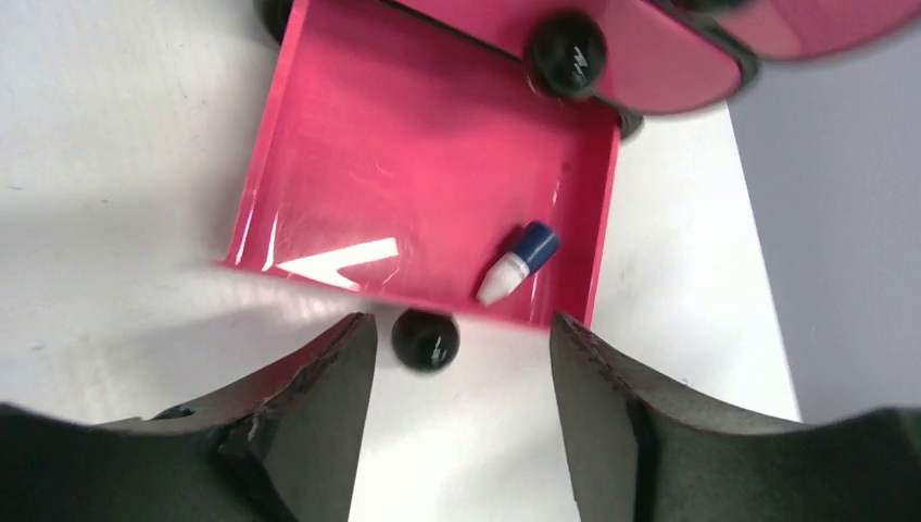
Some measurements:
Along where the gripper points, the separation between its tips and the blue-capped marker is 85 mm.
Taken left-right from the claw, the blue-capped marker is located 37 mm right.
